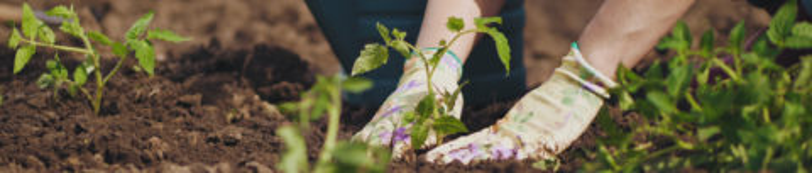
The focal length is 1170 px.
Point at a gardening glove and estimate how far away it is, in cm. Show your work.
Pixel: (537, 119)
Opposite edges: (432, 161), (609, 78)
Apparent size = sqrt((609 - 432)^2 + (161 - 78)^2) = 195 px
Actual size: about 20.0 cm
Distance from the camera = focal length * actual size / apparent size = 1170 * 20.0 / 195 = 120.0 cm
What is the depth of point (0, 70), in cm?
152.8
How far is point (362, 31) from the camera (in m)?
1.574
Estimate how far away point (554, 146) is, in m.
1.181
